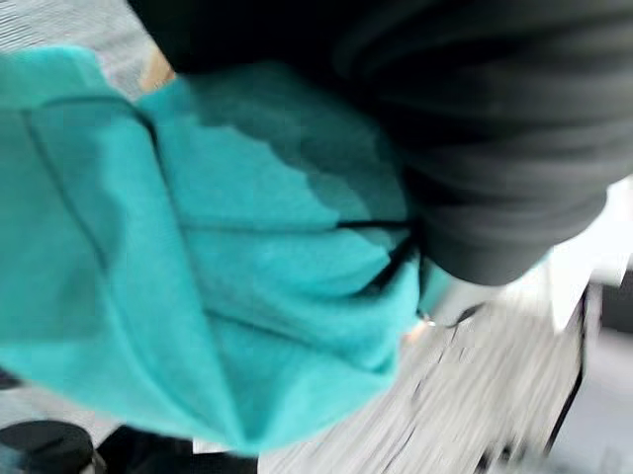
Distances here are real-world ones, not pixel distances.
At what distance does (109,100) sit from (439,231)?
89 millimetres

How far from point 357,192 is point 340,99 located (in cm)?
1.9

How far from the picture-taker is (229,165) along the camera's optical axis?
5.8 cm

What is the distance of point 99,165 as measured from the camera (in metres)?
0.074

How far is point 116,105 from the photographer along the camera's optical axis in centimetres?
6.2

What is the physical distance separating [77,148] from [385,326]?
88 mm

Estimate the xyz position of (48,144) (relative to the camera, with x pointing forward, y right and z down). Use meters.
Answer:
(0.076, -0.071, -0.026)

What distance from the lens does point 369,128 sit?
0.062m

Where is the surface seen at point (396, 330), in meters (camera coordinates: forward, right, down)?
(0.068, 0.016, 0.019)

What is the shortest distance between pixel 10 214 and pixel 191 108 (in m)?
0.058

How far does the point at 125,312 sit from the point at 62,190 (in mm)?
46

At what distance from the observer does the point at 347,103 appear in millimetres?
61

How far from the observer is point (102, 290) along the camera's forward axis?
0.207 ft

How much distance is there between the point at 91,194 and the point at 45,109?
2.8cm

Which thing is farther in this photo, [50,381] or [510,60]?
[50,381]

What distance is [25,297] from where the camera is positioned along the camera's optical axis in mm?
73

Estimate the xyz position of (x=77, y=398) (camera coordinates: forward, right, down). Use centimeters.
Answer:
(7.6, -6.4, 3.9)

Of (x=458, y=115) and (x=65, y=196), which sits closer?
(x=458, y=115)

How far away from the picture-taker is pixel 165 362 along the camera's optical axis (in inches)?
2.11

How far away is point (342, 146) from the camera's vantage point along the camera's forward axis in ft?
0.204

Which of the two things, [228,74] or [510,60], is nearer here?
[510,60]
